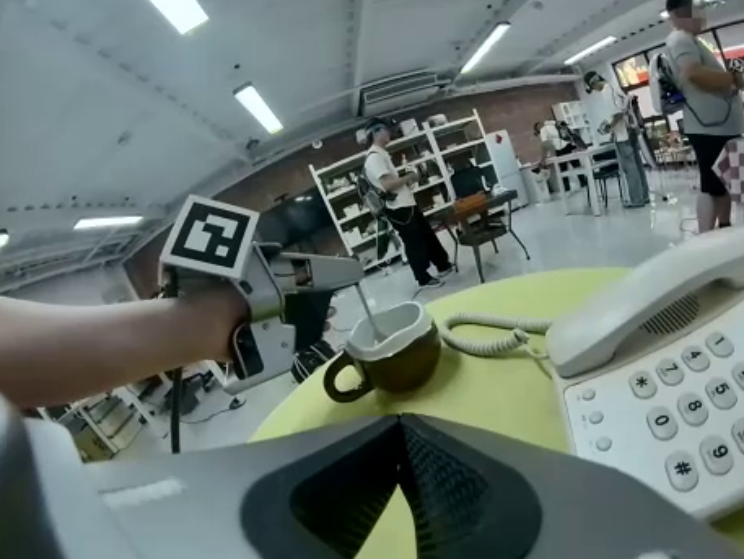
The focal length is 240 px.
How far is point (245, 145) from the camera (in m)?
2.987
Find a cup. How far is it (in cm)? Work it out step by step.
Pixel: (399, 364)
Endpoints: (323, 381), (437, 333)
Span in pixels = √((437 - 323)² + (381 - 333)²) = 124 px
Actual span ≈ 12.0 cm
Distance from the camera = focal length × actual span / span in pixels = 240 × 12.0 / 124 = 23.2 cm
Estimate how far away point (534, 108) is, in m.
3.564
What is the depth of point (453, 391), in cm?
21.5
